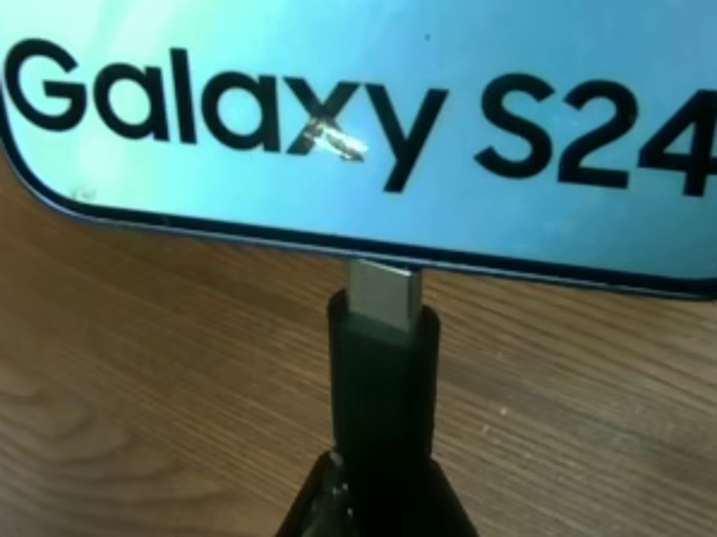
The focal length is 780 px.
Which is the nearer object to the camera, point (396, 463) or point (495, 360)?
point (396, 463)

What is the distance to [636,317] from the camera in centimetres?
30.6

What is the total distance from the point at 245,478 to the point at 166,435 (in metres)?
0.051

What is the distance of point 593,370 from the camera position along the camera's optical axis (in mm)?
310

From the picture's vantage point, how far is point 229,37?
6.6 centimetres

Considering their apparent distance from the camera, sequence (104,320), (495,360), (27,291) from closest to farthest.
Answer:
(495,360), (104,320), (27,291)

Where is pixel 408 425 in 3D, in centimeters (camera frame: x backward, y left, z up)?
(-8.5, -0.6, -1.7)

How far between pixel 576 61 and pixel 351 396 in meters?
0.044

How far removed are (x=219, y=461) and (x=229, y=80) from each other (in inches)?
13.07

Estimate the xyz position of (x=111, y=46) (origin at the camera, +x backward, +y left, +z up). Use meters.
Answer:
(-0.069, 0.022, 0.020)

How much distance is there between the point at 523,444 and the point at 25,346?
285mm

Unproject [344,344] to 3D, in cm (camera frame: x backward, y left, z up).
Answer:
(-8.4, 0.1, -0.8)

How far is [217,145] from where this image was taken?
71mm

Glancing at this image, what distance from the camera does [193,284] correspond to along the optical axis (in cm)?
40.4

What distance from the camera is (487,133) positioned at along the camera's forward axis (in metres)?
0.065

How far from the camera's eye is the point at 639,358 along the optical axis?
0.994 feet

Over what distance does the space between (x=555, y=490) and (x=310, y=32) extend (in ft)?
0.913

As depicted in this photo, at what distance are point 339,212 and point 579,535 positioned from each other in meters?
0.268

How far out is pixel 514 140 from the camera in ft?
0.211

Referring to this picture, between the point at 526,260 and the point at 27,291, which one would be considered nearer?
the point at 526,260

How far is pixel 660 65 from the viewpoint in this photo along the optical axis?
0.059 metres

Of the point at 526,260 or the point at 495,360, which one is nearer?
the point at 526,260

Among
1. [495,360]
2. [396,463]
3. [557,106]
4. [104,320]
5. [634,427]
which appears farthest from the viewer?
[104,320]
